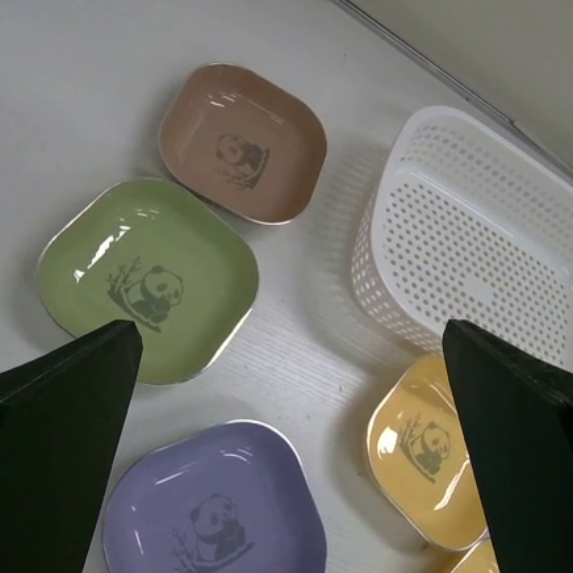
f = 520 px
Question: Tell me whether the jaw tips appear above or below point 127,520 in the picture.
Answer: above

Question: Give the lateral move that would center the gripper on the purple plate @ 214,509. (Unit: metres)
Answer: left 0.064

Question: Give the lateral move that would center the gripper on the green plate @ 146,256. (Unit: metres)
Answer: left 0.125

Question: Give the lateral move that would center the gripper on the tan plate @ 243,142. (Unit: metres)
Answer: left 0.056

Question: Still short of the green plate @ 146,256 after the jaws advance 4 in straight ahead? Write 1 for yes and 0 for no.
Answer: 1

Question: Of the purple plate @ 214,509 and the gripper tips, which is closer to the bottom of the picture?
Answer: the purple plate @ 214,509

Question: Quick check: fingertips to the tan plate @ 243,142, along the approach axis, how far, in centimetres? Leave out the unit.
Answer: 32.3

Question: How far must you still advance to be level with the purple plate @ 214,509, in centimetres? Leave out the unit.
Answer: 2.2

